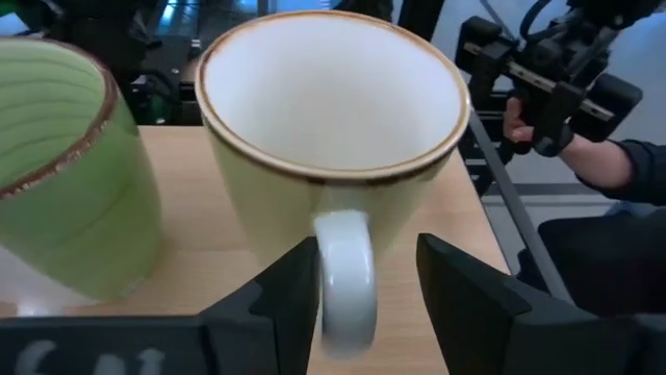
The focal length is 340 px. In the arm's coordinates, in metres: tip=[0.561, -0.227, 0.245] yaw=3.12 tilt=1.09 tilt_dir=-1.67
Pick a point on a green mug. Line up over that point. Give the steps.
Green mug: pixel (63, 178)
Spot straight below the gripper: (367, 250)
Error right in the image ≈ -0.102 m
Error up in the image ≈ 0.020 m
Image right, in the arm's axes = (cos(yaw), sin(yaw)) = (cos(3.12), sin(3.12)) = (-1.000, 0.022)
Image up, in the arm's axes = (-sin(yaw), cos(yaw)) = (-0.022, -1.000)
Move = error right × image right + error up × image up = -0.102 × (-1.000, 0.022) + 0.020 × (-0.022, -1.000) = (0.102, -0.022) m
New position = tip + move = (0.561, -0.227) + (0.102, -0.022) = (0.663, -0.249) m
Length of the move = √(0.102² + (-0.022)²) = 0.104 m
Lined up before the move (within 0.02 m)? 0.104 ≥ 0.02, so no
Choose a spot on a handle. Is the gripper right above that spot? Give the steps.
Handle: pixel (346, 281)
Spot straight below the gripper: (367, 250)
Error right in the image ≈ -0.009 m
Error up in the image ≈ -0.016 m
Image right, in the arm's axes = (cos(yaw), sin(yaw)) = (cos(3.12), sin(3.12)) = (-1.000, 0.022)
Image up, in the arm's axes = (-sin(yaw), cos(yaw)) = (-0.022, -1.000)
Move = error right × image right + error up × image up = -0.009 × (-1.000, 0.022) + (-0.016) × (-0.022, -1.000) = (0.009, 0.016) m
New position = tip + move = (0.561, -0.227) + (0.009, 0.016) = (0.570, -0.211) m
Length of the move = √(0.009² + 0.016²) = 0.018 m
Lined up (within 0.02 m)? 0.018 < 0.02, so yes
